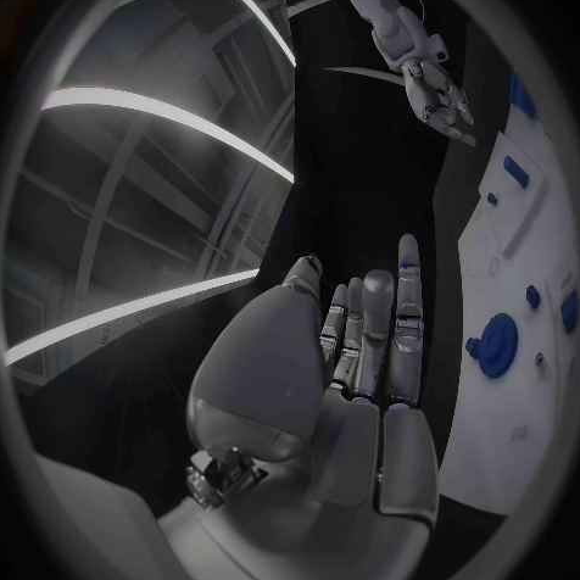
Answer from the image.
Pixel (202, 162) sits 6 feet from the camera.
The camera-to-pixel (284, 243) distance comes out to 5 feet.
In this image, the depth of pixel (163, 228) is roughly 6 feet.
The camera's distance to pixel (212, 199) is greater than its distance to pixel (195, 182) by 1 foot.
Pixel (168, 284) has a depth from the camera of 7 feet.
